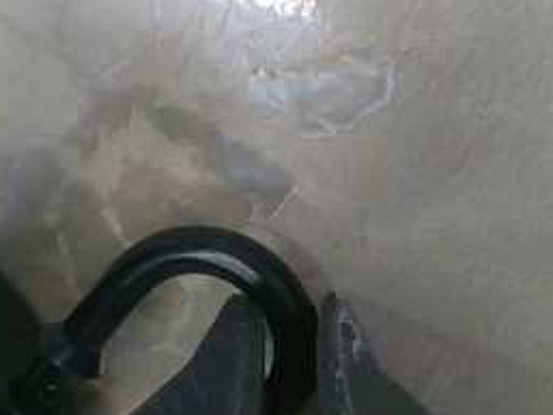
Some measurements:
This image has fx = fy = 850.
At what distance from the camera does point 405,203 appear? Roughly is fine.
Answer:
Looks like 15 centimeters.
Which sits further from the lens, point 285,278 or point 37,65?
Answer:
The more distant is point 37,65.
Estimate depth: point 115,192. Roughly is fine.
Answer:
It's 17 centimeters away.
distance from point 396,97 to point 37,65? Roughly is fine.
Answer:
About 8 centimeters apart.
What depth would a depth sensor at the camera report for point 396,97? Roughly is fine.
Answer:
That's 15 centimeters.
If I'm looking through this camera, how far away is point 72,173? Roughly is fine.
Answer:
Looks like 18 centimeters.
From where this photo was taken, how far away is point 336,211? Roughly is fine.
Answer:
Maybe 15 centimeters.
